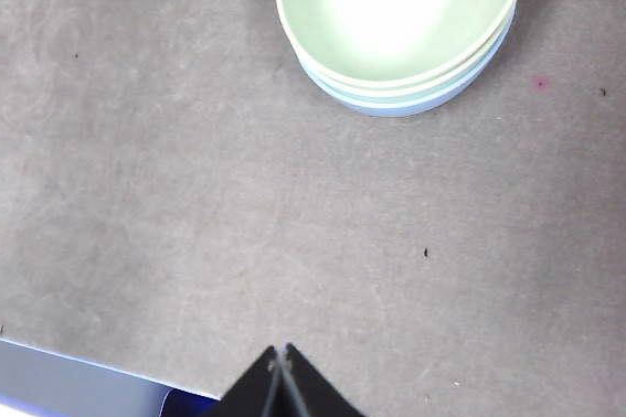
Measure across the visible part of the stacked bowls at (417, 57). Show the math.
Physical span: about 11.4 cm
Edge pixels: (297, 57), (491, 57)
Apparent span = 491 - 297 = 194 px
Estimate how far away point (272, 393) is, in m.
0.105
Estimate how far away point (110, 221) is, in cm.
40.7
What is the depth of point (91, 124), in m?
0.427
